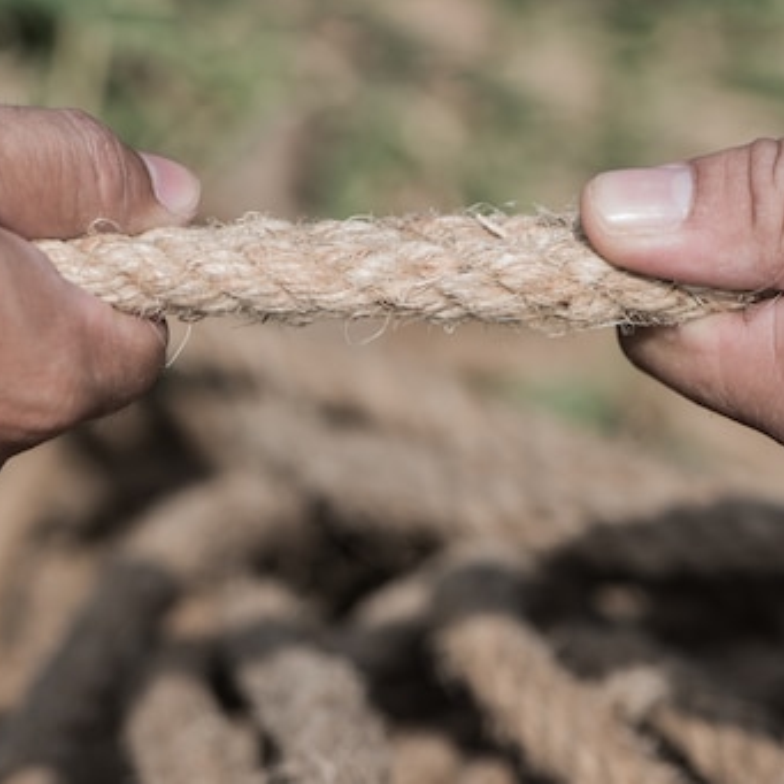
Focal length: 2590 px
Based on this photo, what's the distance between the natural fiber rope near (382,274) and pixel (132,658) in cm? No need to be exact. -> 17 cm.
Based on this photo, what's the distance between pixel (106,228) and pixel (780,323) in cm? No need to be exact. -> 12 cm.
Is pixel (780,323) more in the foreground than pixel (132,658)? True or false? -> True.
For this image, determine the depth of the natural fiber rope near (382,274). Use cm. No need to be exact. -> 46 cm.
Along the viewing direction, how far away is pixel (106,228) in cm? No need to be exact. -> 46 cm.
How far does pixel (587,254) lie from the point of view of this shot in cm? No need to be exact. -> 46 cm.
